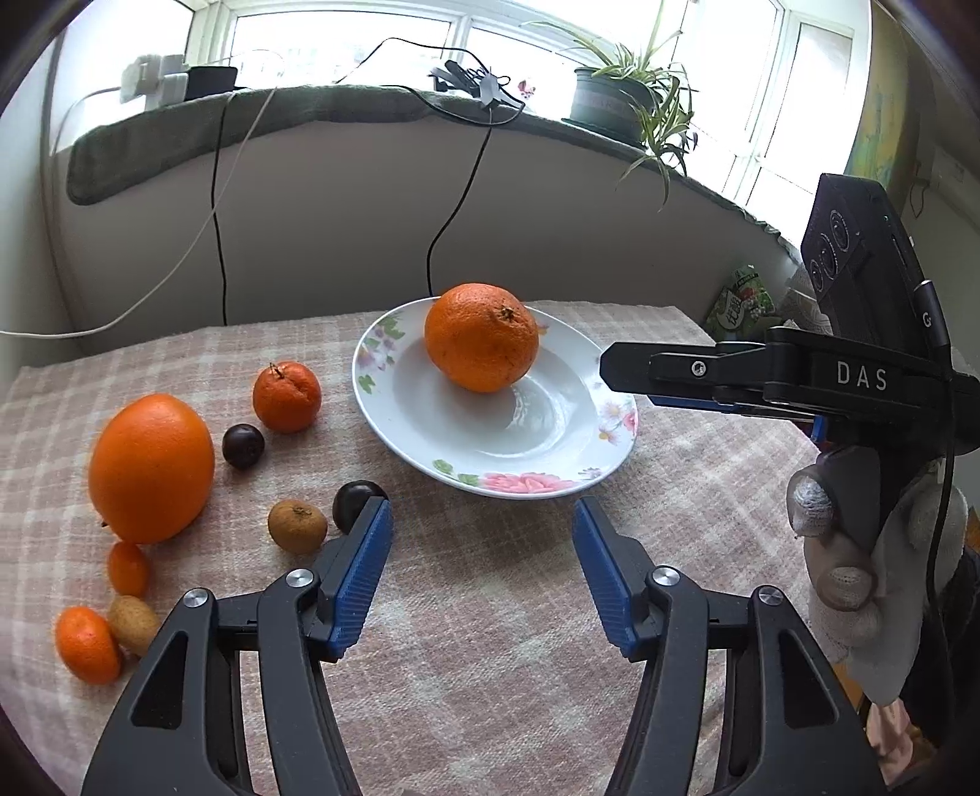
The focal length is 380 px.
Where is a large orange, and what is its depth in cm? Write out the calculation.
Position in the image: (481, 335)
Endpoints: (440, 296), (521, 377)
Size in pixels = sqrt((521 - 440)^2 + (377 - 296)^2) = 115 px
Real size ≈ 7.1 cm
Depth = focal length * real size / size in pixels = 380 * 7.1 / 115 = 23.5 cm
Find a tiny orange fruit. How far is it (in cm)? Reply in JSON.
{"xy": [287, 396], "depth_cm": 18.4}
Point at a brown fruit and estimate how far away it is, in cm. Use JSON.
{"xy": [297, 526], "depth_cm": 14.4}
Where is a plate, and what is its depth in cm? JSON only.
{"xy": [556, 432], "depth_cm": 23.9}
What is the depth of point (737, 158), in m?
1.344
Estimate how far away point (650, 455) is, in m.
0.253
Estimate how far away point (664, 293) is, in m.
0.660
